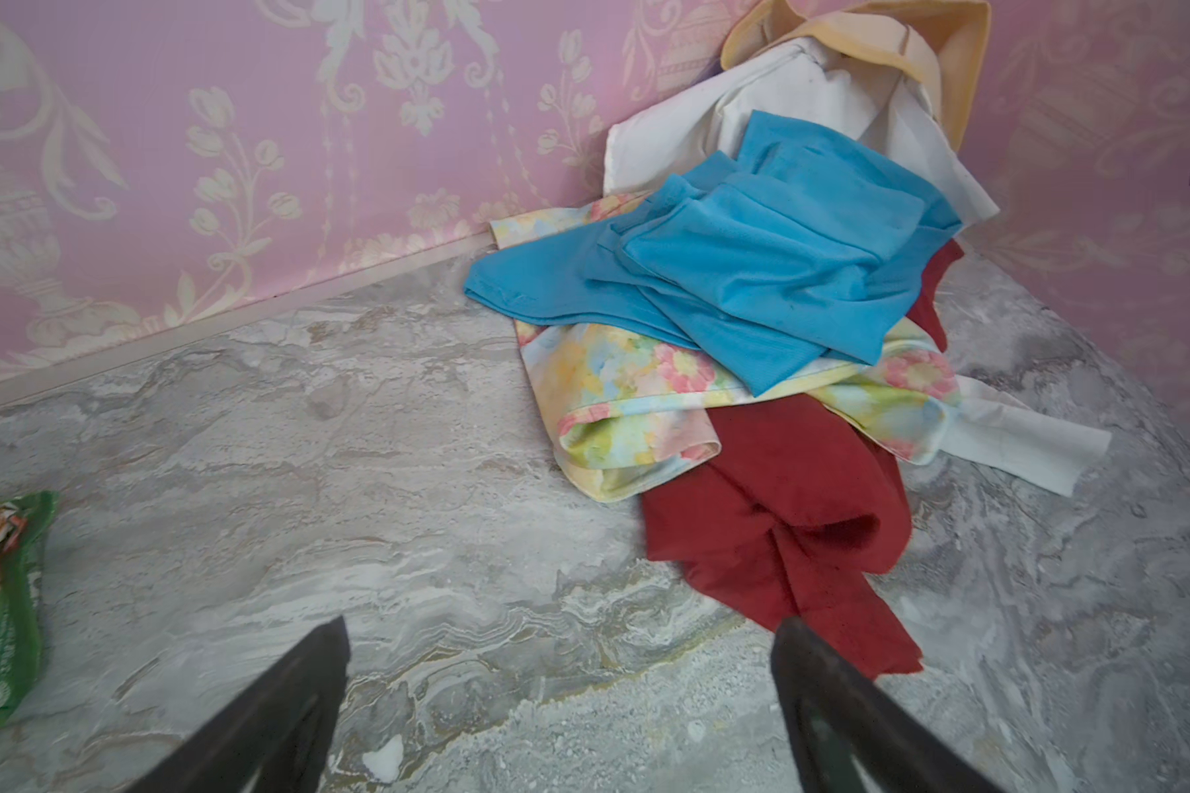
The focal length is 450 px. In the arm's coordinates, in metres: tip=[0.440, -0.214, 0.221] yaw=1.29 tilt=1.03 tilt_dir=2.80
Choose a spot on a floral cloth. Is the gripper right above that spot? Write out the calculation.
Floral cloth: pixel (624, 389)
Going straight down, the gripper lands at: (518, 676)
Error right in the picture: about 0.060 m
Error up in the picture: about 0.149 m
Picture right, in the arm's axes = (cos(yaw), sin(yaw)) = (cos(1.29), sin(1.29)) = (0.277, 0.961)
Picture up, in the arm's axes = (-sin(yaw), cos(yaw)) = (-0.961, 0.277)
Move = error right * picture right + error up * picture up = 0.060 * (0.277, 0.961) + 0.149 * (-0.961, 0.277) = (-0.127, 0.099) m
New position = tip + move = (0.440, -0.214) + (-0.127, 0.099) = (0.313, -0.115) m
Distance to move = sqrt((-0.127)^2 + 0.099^2) = 0.161 m
Lined up (within 0.02 m)? 0.161 >= 0.02, so no
